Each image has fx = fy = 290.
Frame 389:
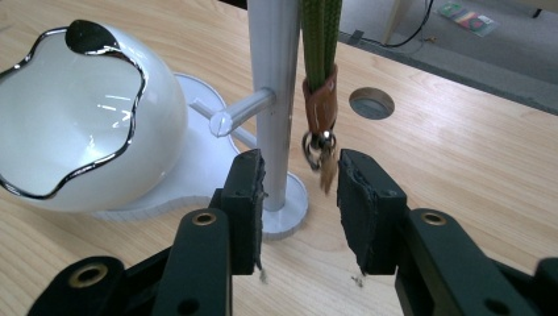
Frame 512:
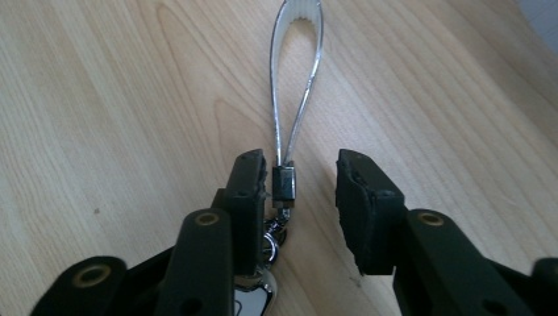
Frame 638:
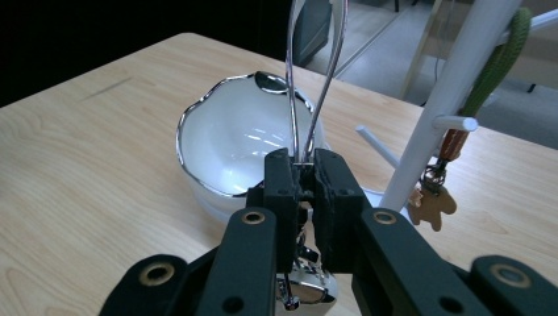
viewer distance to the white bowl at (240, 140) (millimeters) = 307
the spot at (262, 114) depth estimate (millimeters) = 296
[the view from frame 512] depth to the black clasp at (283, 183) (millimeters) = 112
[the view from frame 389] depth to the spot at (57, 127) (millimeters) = 242
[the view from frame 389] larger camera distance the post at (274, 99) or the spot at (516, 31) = spot at (516, 31)
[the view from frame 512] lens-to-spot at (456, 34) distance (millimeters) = 129
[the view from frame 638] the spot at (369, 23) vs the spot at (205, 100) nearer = spot at (205, 100)
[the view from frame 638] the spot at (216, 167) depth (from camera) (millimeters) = 307
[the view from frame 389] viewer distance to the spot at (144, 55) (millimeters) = 188
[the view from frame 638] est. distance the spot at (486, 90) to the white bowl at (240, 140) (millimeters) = 216
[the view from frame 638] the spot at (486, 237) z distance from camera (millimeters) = 283
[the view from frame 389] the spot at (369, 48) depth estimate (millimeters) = 1444
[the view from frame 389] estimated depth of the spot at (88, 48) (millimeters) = 174
